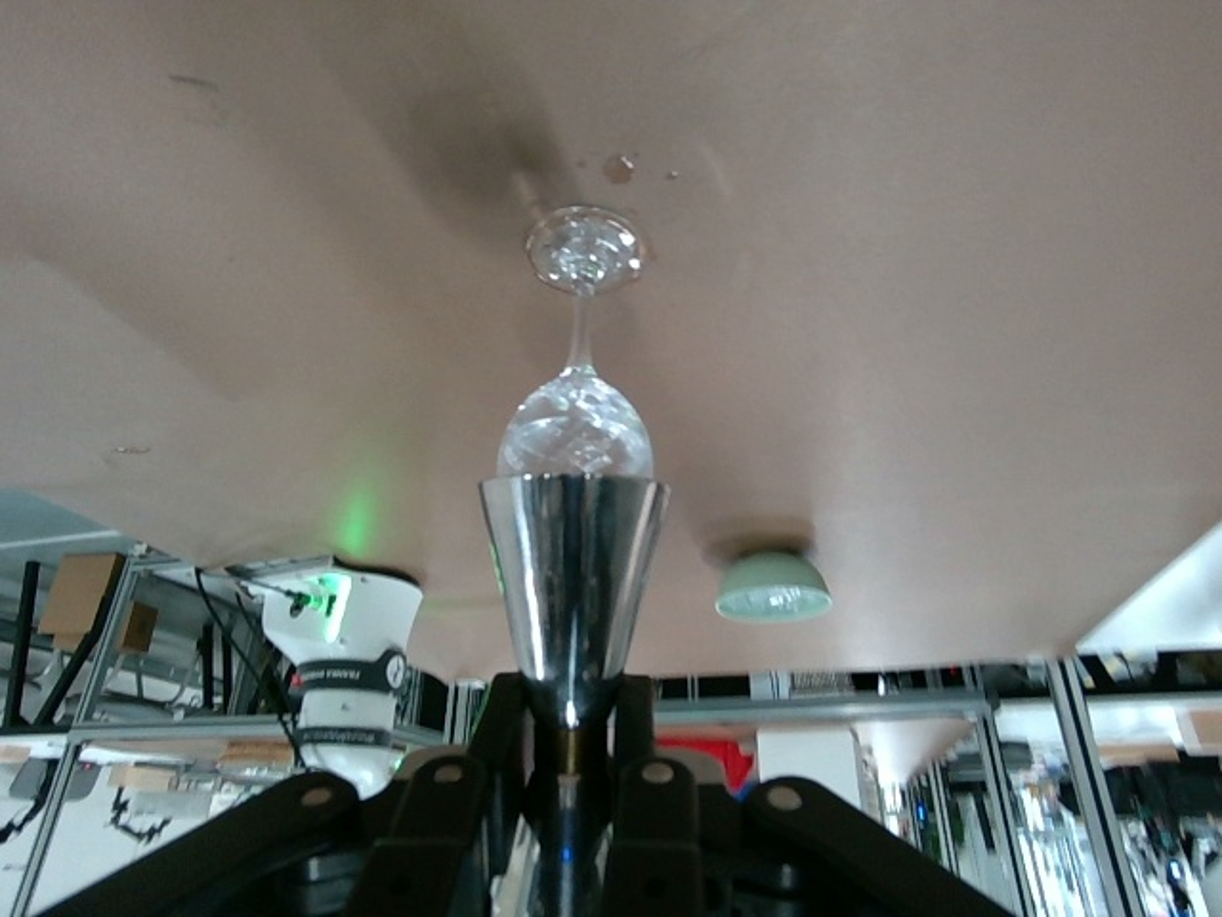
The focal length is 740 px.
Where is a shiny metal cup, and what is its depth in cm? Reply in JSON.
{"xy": [575, 535], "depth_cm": 13.9}
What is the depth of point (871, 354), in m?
0.520
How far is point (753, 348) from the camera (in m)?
0.514
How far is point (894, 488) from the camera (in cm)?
71.3
